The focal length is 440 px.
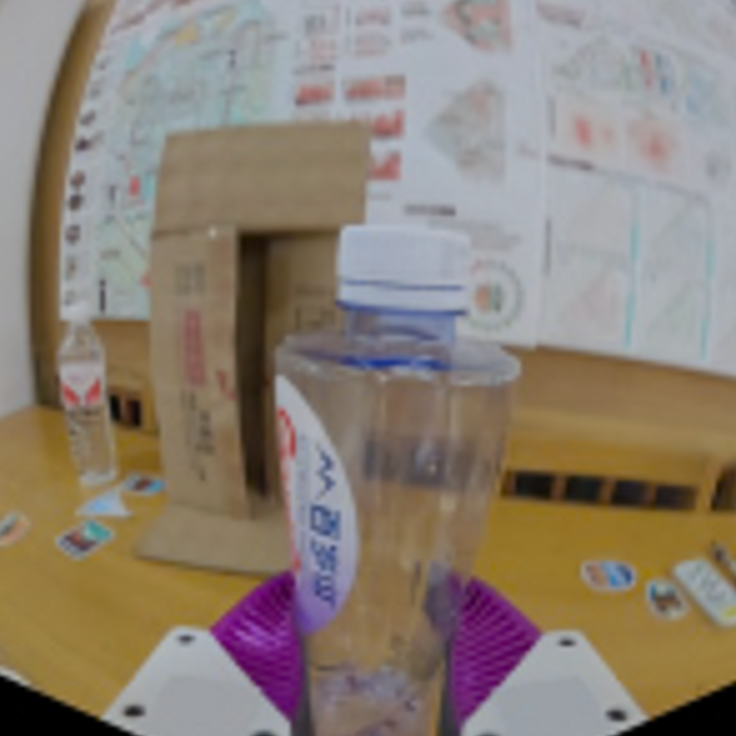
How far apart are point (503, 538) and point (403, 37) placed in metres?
0.656

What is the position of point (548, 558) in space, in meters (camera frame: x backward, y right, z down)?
(-0.393, 0.186, 0.193)

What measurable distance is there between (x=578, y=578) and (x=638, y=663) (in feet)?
0.411

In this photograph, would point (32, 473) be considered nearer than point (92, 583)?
No

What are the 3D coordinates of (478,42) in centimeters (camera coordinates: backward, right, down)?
(-45.5, 14.5, -44.7)

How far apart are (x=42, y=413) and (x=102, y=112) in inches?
23.83

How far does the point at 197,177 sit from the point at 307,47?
334 millimetres

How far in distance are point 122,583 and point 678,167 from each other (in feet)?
2.590

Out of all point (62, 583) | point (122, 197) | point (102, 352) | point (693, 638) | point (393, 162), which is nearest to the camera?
point (693, 638)

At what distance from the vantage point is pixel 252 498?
18.69 inches

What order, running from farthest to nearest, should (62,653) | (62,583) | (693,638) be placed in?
(62,583), (693,638), (62,653)

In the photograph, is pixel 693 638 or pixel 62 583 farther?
pixel 62 583

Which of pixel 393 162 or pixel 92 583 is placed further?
pixel 393 162

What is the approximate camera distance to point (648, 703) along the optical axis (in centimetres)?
19.0

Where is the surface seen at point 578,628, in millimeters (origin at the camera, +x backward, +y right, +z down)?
(-289, 177, 216)

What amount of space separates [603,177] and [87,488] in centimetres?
76.1

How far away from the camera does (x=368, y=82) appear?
50.5 cm

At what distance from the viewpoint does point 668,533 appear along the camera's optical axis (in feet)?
1.370

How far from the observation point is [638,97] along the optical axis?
1.363ft

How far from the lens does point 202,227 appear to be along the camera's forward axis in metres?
0.377

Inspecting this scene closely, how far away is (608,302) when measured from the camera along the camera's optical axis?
48.4 centimetres

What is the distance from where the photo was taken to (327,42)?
1.657 ft

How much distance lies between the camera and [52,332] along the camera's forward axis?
74.2cm
